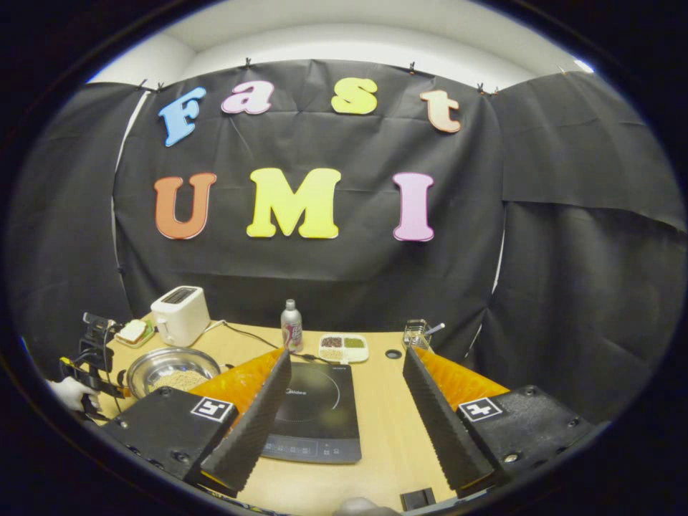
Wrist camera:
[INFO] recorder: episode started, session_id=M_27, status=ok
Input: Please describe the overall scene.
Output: Two gripper fingers with orange and black parts extend over a light wooden table that holds a black cooktop, a metal pan, a white toaster, a bottle and a divided dish of food. Behind the table hangs a black curtain bearing large colourful letters that spell "Fast UMI". The fisheye lens leaves dark corners around the view.
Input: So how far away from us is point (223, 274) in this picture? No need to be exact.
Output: Somewhere near 87 cm.
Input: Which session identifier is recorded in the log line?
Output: The recorded session identifier is M_27.
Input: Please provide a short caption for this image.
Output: Gripper over a tabletop kitchen setup
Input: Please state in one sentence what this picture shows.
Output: The picture shows a fisheye view of a gripper above a wooden table with a black cooktop, a toaster, a bottle and other kitchen items, in front of a black curtain with colourful letters.
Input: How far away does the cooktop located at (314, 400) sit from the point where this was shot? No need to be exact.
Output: Maybe 42 cm.
